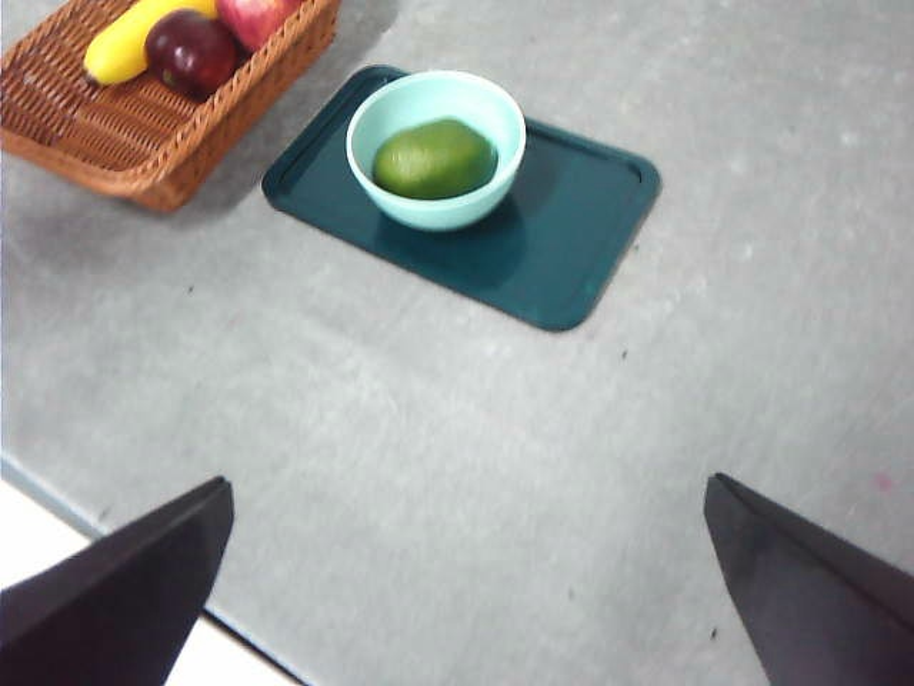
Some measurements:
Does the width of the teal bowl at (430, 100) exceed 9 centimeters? yes
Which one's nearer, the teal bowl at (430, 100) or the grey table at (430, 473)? the grey table
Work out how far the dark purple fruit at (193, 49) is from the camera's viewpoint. 47.8 centimeters
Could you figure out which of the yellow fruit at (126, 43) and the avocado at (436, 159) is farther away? the yellow fruit
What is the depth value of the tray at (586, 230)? 45.9 centimeters
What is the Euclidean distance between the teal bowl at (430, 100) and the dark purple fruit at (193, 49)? 18.2 centimeters
